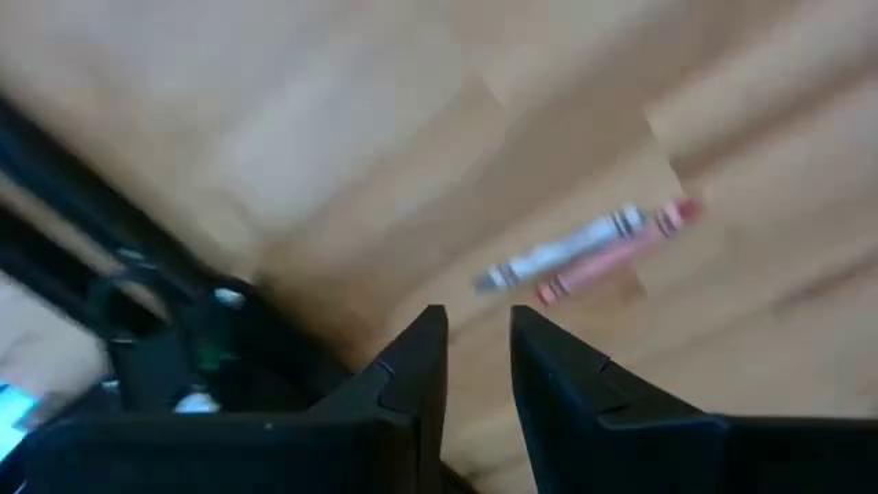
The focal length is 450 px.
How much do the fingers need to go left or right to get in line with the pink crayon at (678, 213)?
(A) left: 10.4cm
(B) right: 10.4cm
(B) right: 10.4cm
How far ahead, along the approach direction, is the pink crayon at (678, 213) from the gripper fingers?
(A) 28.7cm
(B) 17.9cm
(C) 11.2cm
(C) 11.2cm
